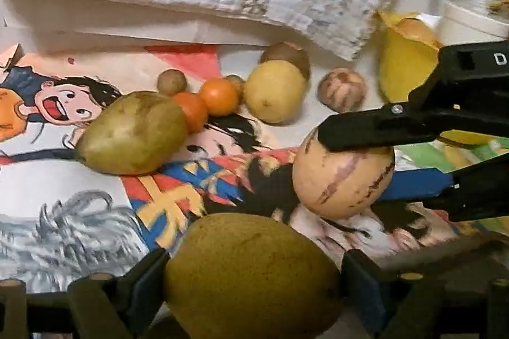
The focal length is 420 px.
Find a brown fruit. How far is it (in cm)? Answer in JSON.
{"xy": [341, 89], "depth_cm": 42.3}
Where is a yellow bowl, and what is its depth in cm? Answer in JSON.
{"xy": [410, 53], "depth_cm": 41.4}
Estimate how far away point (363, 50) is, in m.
0.521
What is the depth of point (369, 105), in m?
0.484
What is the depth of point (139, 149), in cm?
25.2
